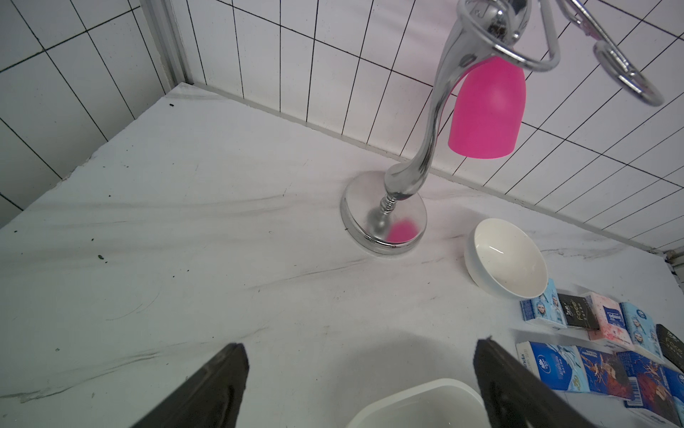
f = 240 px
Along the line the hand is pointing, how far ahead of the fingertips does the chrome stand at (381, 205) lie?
Approximately 283 mm.
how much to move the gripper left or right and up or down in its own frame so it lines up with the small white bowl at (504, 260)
Right by 249 mm and down by 151 mm.
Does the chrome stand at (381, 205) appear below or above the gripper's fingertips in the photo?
Above.
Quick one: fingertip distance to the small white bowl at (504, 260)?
Approximately 387 mm.
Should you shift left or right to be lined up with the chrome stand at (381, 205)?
Right.
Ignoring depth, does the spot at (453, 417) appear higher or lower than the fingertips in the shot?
Lower.
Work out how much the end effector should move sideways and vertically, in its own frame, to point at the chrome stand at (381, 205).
Right by 47 mm and down by 72 mm.
